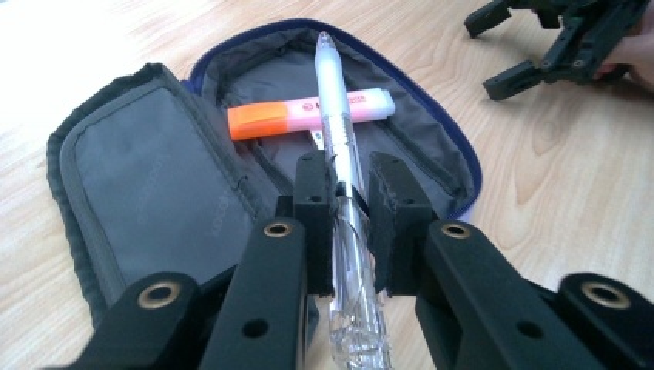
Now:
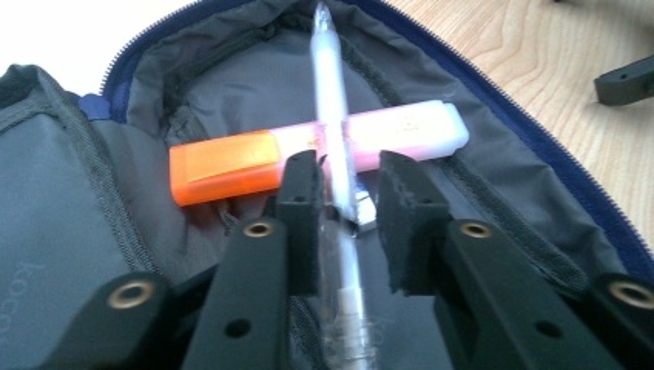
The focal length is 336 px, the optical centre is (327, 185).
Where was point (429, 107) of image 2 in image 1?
[373, 91]
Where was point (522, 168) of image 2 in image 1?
[427, 127]
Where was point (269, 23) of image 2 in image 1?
[281, 46]
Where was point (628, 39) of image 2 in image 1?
[516, 62]
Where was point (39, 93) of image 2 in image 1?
[157, 78]
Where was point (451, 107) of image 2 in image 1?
[386, 92]
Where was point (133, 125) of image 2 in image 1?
[205, 98]
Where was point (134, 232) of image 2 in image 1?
[214, 144]
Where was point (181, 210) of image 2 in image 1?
[233, 143]
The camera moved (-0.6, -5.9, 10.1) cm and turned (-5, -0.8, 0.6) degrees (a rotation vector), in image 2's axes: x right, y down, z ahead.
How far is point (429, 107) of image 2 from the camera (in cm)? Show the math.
Same point in image 1: (373, 91)
Lens distortion: small
Corrected for the turn = (373, 91) rotated by (5, 0.8, -0.6) degrees = (378, 58)
Shift in x = 378 − 429 = -51 px
Pixels from centre = 378 − 327 = 51 px
Depth = (focal length × move right − pixels from centre × move ahead) / shift = (336 × (-0.6) − 51 × 10.1) / (-51) = (-201.6 − 515.1) / (-51) = -716.7 / (-51) = 14.1 cm
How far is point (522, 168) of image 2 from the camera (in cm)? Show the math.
Same point in image 1: (427, 127)
Lens distortion: small
Corrected for the turn = (427, 127) rotated by (5, 0.8, -0.6) degrees = (433, 95)
Shift in x = 433 − 522 = -89 px
Pixels from centre = 433 − 327 = 106 px
Depth = (focal length × move right − pixels from centre × move ahead) / shift = (336 × (-0.6) − 106 × 10.1) / (-89) = (-201.6 − 1070.6) / (-89) = -1272.2 / (-89) = 14.3 cm
